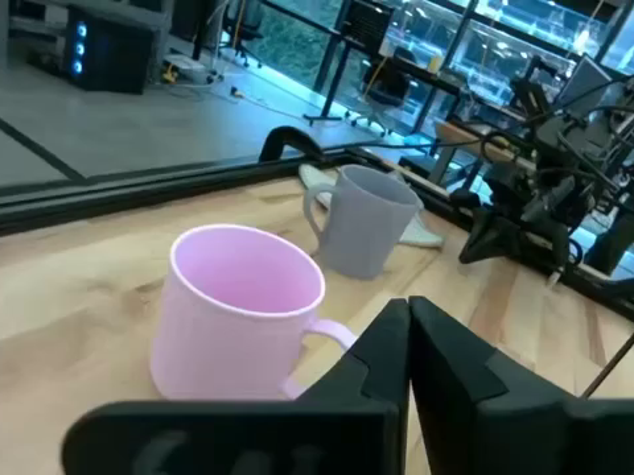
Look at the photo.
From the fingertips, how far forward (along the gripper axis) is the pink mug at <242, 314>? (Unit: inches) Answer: Around 3 in to go.
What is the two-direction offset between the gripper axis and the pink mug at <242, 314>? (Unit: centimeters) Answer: The gripper should go 7 cm left and 5 cm down.
